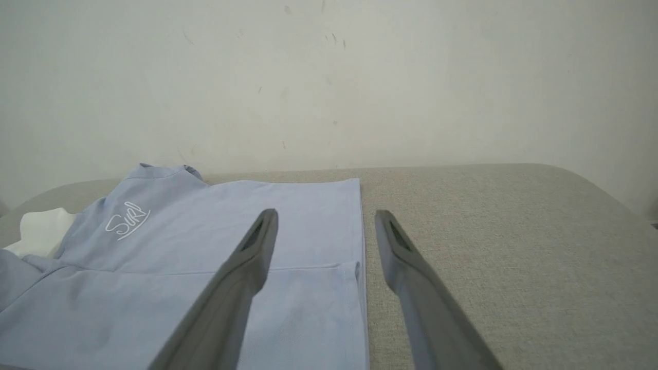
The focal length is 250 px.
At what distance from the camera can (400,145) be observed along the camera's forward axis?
61.1cm

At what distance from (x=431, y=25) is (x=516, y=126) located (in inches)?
12.26

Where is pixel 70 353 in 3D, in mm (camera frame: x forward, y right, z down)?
(213, -232, 154)

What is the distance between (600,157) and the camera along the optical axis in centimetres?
60.4

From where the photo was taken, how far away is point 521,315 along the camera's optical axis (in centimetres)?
21.4

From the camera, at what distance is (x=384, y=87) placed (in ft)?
1.737

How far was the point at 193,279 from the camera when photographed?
0.879 ft

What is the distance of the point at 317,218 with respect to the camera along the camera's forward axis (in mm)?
339

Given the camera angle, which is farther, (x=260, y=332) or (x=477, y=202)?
(x=477, y=202)

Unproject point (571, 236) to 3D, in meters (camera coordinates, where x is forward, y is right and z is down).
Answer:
(0.285, 0.287, 0.062)

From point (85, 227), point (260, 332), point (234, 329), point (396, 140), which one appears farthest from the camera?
point (396, 140)

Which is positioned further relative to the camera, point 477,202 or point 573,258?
point 477,202

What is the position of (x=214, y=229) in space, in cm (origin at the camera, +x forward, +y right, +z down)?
(33.3, -14.9, 6.1)

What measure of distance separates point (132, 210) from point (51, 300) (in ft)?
0.459

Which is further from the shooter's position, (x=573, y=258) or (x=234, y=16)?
(x=234, y=16)

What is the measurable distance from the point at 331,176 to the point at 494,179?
0.880 feet

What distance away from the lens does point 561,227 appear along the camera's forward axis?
0.983 feet

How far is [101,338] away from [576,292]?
0.446 metres

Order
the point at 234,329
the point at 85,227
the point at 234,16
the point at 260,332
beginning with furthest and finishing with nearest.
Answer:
the point at 234,16 → the point at 85,227 → the point at 260,332 → the point at 234,329

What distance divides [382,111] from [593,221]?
15.50 inches

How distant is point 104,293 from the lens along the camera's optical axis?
262mm

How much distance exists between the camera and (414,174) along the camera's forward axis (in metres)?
0.434

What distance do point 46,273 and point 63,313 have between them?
8.9 cm
